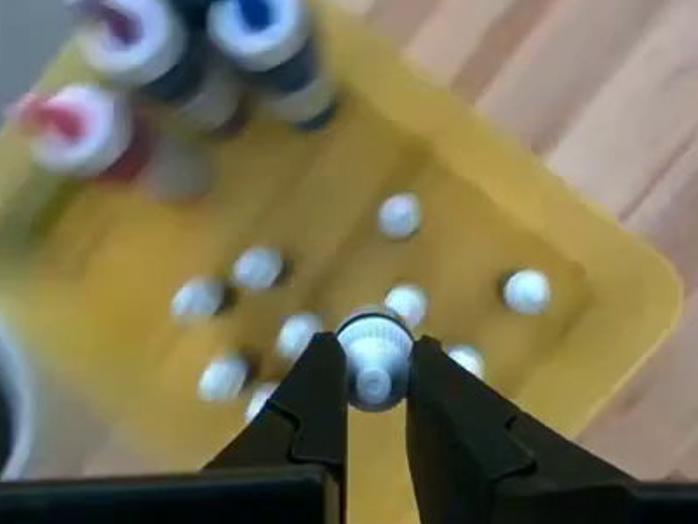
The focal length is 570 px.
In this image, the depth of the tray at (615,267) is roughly 26.6 centimeters.
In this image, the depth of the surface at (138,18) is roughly 19.3 centimeters.
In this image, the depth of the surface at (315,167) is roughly 28.3 centimeters.
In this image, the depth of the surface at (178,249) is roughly 29.1 centimeters.
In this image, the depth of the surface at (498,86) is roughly 27.5 centimeters.
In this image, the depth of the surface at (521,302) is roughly 23.4 centimeters.
